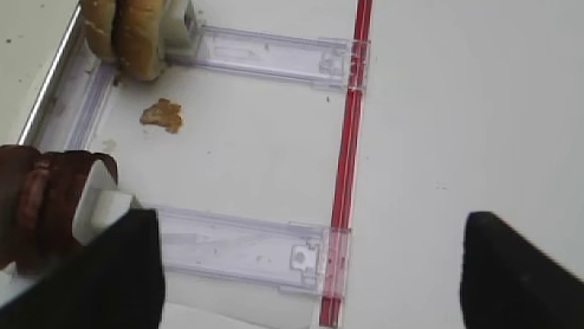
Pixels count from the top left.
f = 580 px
[request] The brown crumb located at (163, 114): left or right of the hand?
[reply] left
[request] if the hand moves 18 cm straight ahead, does it still fall short of the brown crumb located at (163, 114)
(yes/no)
[reply] yes
